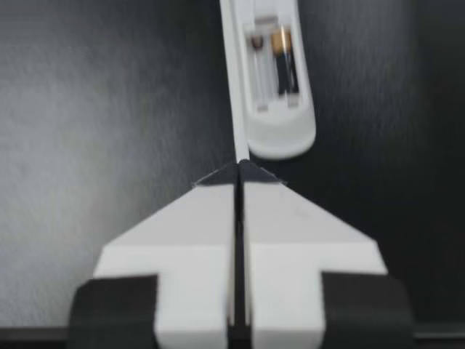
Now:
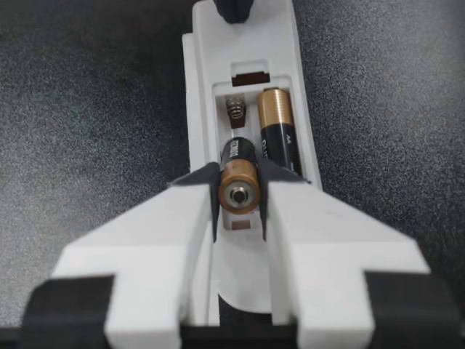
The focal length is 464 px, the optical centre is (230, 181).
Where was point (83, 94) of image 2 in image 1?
[155, 32]
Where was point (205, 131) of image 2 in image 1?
[239, 54]
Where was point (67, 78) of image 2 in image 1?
[143, 21]
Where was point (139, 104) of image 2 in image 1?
[192, 37]
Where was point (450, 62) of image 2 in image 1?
[397, 2]
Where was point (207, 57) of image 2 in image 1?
[238, 6]
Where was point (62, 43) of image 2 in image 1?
out of view
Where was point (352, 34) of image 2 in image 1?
out of view
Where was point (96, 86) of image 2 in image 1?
[163, 26]
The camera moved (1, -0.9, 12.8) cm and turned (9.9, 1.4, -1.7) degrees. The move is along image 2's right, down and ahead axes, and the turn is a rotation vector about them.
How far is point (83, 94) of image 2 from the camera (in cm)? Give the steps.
Match in image 1: (155, 32)
Lens distortion: small
With the camera's turn undone = (155, 32) rotated by (-9.9, -1.4, 1.7) degrees = (150, 114)
Disparity in x = 150 − 83 = 67 px
Pixels from centre = 150 − 230 = -80 px
Depth = (focal length × move right − pixels from centre × move ahead) / disparity = (464 × 1 − (-80) × 12.8) / 67 = (464 − (-1024)) / 67 = 1488 / 67 = 22.2 cm
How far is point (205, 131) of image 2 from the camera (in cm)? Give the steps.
Match in image 1: (239, 54)
Lens distortion: small
With the camera's turn undone = (239, 54) rotated by (-9.9, -1.4, 1.7) degrees = (230, 137)
Disparity in x = 230 − 205 = 25 px
Pixels from centre = 230 − 230 = 0 px
Depth = (focal length × move right − pixels from centre × move ahead) / disparity = (464 × 1 − 0 × 12.8) / 25 = (464 − 0) / 25 = 464 / 25 = 18.6 cm
